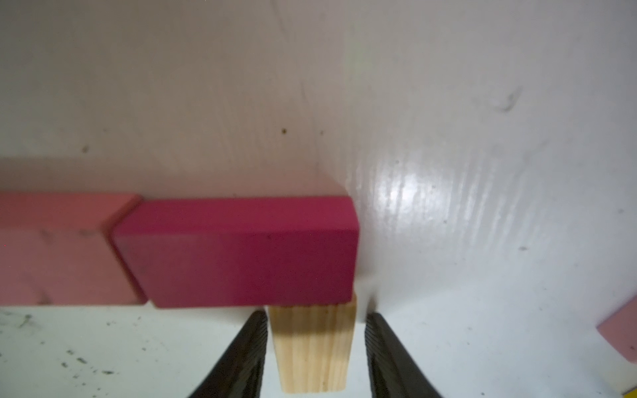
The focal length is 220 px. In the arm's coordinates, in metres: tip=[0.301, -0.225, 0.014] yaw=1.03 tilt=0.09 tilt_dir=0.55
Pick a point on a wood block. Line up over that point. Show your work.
Wood block: pixel (312, 347)
Where the gripper would land: (317, 324)
Gap right in the picture ≈ -0.002 m
Gap up in the picture ≈ 0.006 m (measured in the arm's xy plane; from this camera angle, the point appears below the landing spot)
Picture right, in the arm's axes = (cos(yaw), sin(yaw)) = (cos(1.03), sin(1.03)) = (0.515, 0.857)
Picture up, in the arm's axes = (-sin(yaw), cos(yaw)) = (-0.857, 0.515)
Move = gap right * picture right + gap up * picture up = -0.002 * (0.515, 0.857) + 0.006 * (-0.857, 0.515) = (-0.006, 0.001) m
Goal = tip + move = (0.301, -0.225) + (-0.006, 0.001) = (0.295, -0.224) m
Distance to move = sqrt((-0.006)^2 + 0.001^2) = 0.006 m
Lined up before moving (within 0.02 m)? 0.006 < 0.02, so yes
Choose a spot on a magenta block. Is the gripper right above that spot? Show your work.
Magenta block: pixel (241, 251)
Where the gripper would land: (317, 324)
Gap right in the picture ≈ -0.020 m
Gap up in the picture ≈ 0.052 m
Picture right, in the arm's axes = (cos(yaw), sin(yaw)) = (cos(1.03), sin(1.03)) = (0.515, 0.857)
Picture up, in the arm's axes = (-sin(yaw), cos(yaw)) = (-0.857, 0.515)
Move = gap right * picture right + gap up * picture up = -0.020 * (0.515, 0.857) + 0.052 * (-0.857, 0.515) = (-0.055, 0.010) m
Goal = tip + move = (0.301, -0.225) + (-0.055, 0.010) = (0.246, -0.215) m
Distance to move = sqrt((-0.055)^2 + 0.010^2) = 0.056 m
Lined up (within 0.02 m)? 0.056 >= 0.02, so no
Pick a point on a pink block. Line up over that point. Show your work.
Pink block: pixel (58, 248)
Where the gripper would land: (317, 324)
Gap right in the picture ≈ -0.063 m
Gap up in the picture ≈ 0.054 m
Picture right, in the arm's axes = (cos(yaw), sin(yaw)) = (cos(1.03), sin(1.03)) = (0.515, 0.857)
Picture up, in the arm's axes = (-sin(yaw), cos(yaw)) = (-0.857, 0.515)
Move = gap right * picture right + gap up * picture up = -0.063 * (0.515, 0.857) + 0.054 * (-0.857, 0.515) = (-0.079, -0.026) m
Goal = tip + move = (0.301, -0.225) + (-0.079, -0.026) = (0.222, -0.251) m
Distance to move = sqrt((-0.079)^2 + (-0.026)^2) = 0.083 m
Lined up before moving (within 0.02 m)? 0.083 >= 0.02, so no
